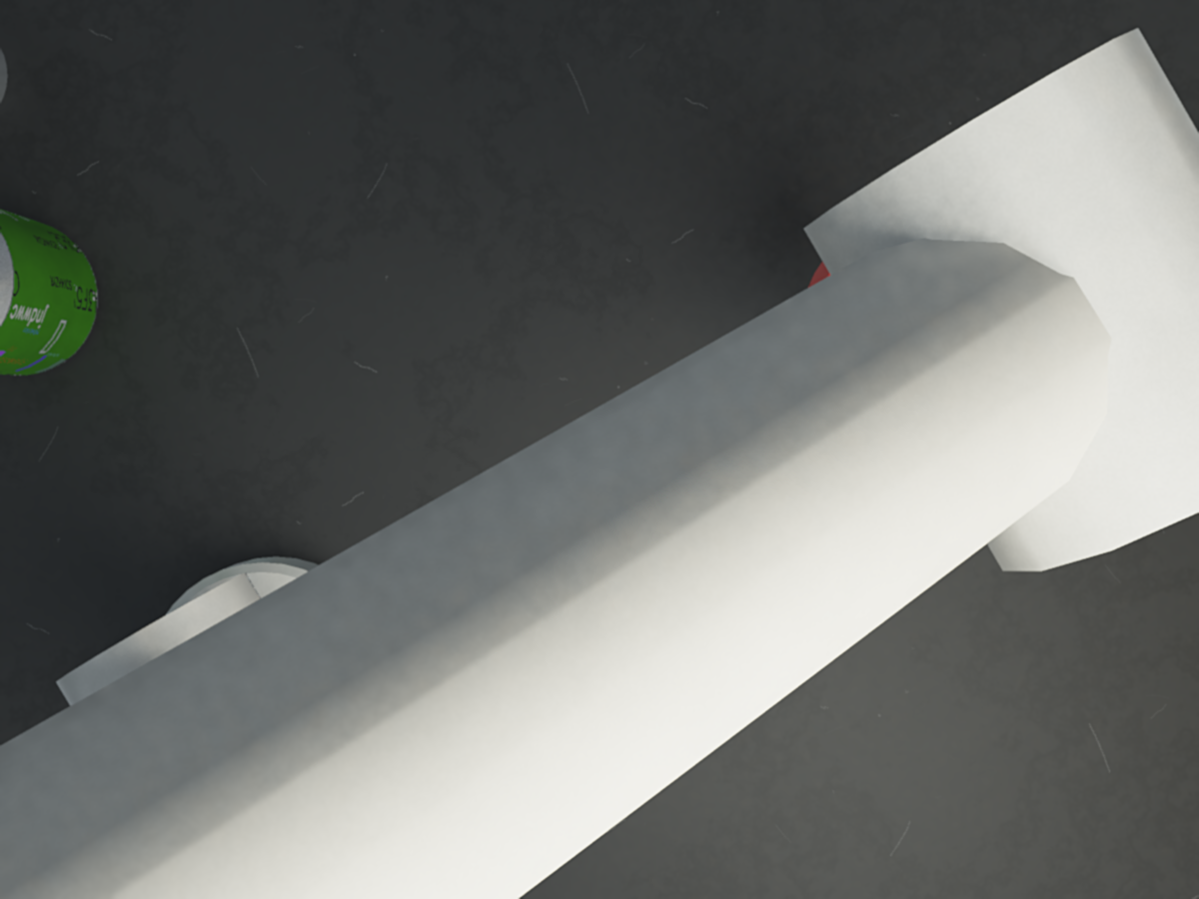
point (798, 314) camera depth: 28.4 centimeters
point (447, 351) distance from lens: 71.2 centimeters
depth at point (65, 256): 67.5 centimeters
